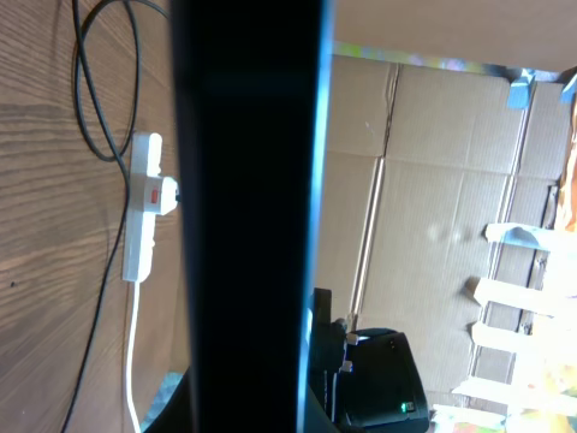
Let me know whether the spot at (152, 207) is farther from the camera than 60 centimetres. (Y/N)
N.
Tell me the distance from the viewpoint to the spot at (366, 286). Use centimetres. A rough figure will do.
97 centimetres.
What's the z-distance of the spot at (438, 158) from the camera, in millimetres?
926 millimetres.
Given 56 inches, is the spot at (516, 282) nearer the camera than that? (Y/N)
Y.
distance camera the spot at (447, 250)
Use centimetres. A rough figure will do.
96 centimetres.
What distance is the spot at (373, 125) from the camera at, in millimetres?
912 millimetres.
